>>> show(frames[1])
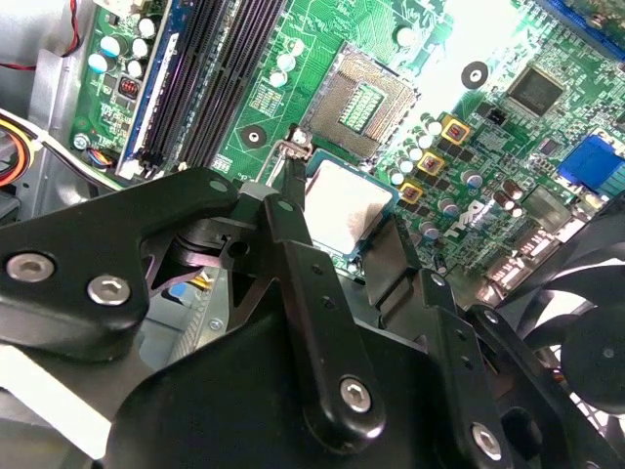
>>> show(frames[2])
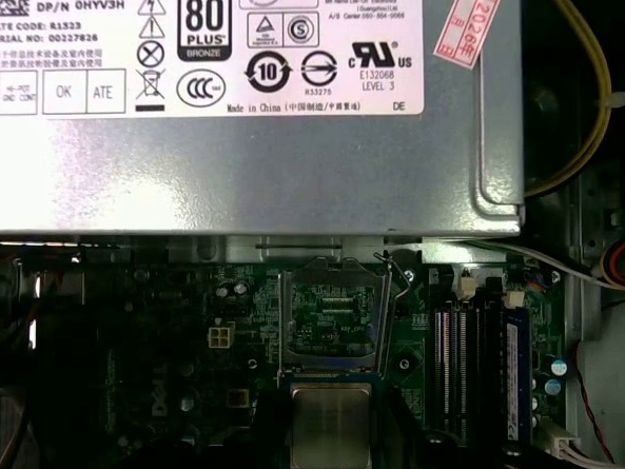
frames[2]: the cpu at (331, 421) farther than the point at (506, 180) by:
8 cm
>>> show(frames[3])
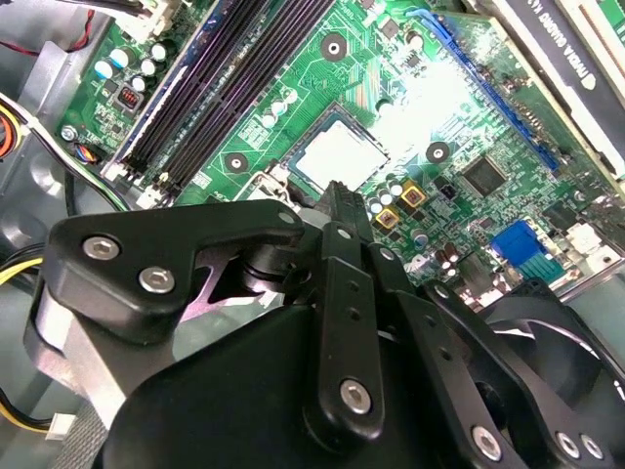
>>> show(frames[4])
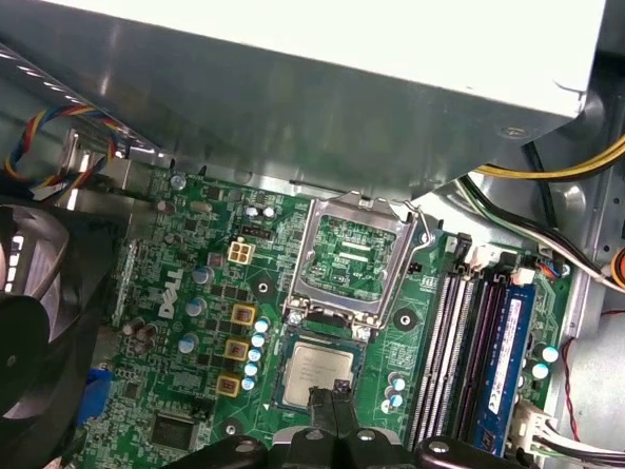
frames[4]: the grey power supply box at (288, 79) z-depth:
9 cm
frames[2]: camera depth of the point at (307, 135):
7 cm
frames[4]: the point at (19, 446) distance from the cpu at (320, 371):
13 cm
